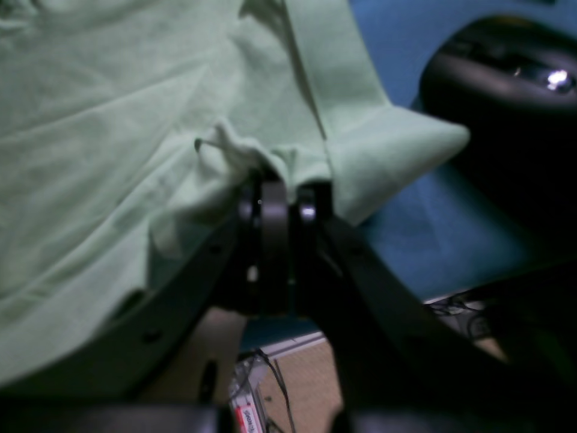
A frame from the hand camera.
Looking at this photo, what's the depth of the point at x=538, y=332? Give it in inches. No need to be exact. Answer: Roughly 29 inches from the viewpoint.
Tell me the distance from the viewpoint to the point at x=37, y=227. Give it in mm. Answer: 207 millimeters from the camera.
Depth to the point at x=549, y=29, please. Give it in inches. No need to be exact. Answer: I'd estimate 6 inches.
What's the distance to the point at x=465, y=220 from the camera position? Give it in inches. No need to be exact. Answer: It's 7 inches away.
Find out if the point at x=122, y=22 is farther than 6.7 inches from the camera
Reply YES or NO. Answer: YES
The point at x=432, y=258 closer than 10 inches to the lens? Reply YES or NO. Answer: YES
